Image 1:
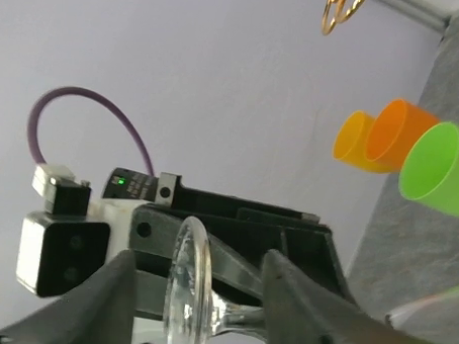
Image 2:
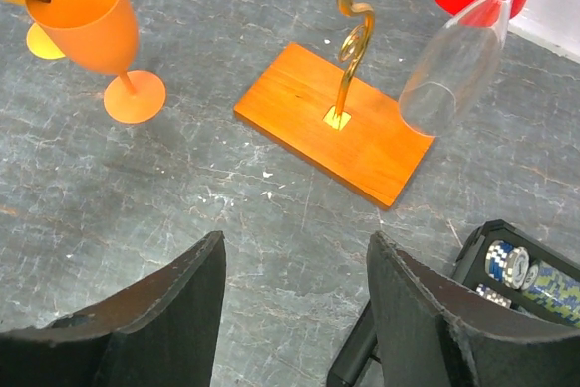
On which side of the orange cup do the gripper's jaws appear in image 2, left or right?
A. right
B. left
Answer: A. right
